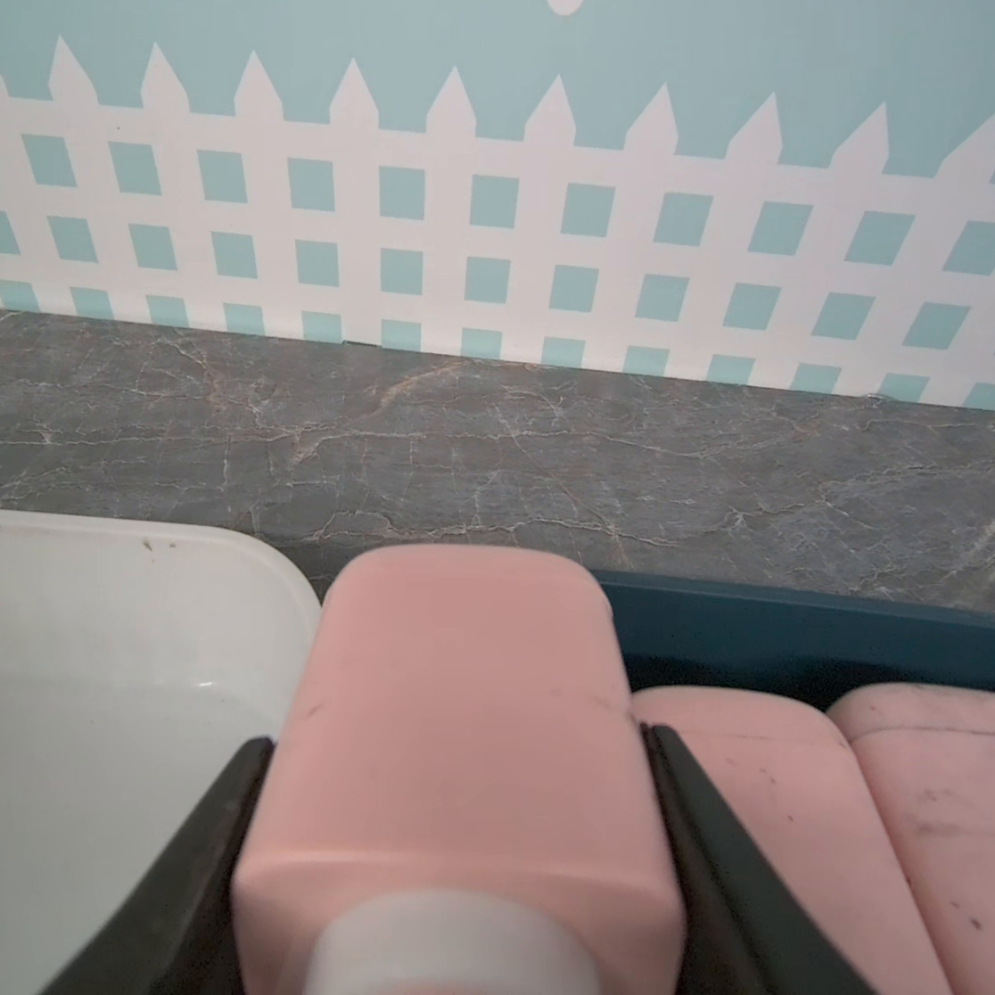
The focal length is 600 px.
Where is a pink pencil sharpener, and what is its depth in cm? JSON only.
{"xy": [461, 667], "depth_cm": 8.8}
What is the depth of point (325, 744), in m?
0.078
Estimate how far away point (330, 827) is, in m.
0.069
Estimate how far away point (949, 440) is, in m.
0.365
